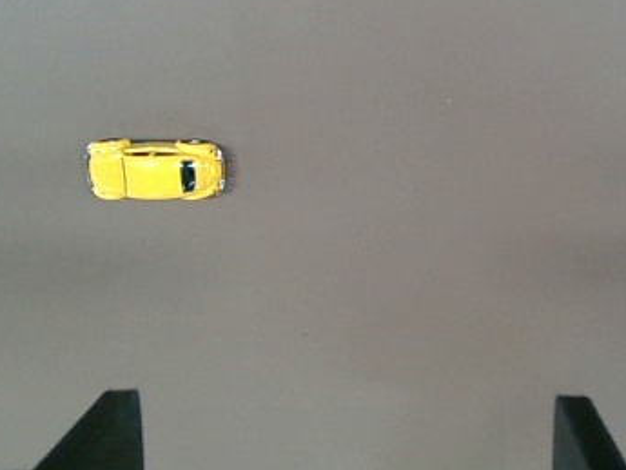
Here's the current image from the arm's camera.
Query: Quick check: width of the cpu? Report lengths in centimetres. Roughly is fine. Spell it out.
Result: No cpu in view.
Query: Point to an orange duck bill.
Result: Not in the image.
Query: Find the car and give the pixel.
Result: [156, 169]
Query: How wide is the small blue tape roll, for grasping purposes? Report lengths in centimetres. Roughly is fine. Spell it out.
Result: Can't see any small blue tape roll.
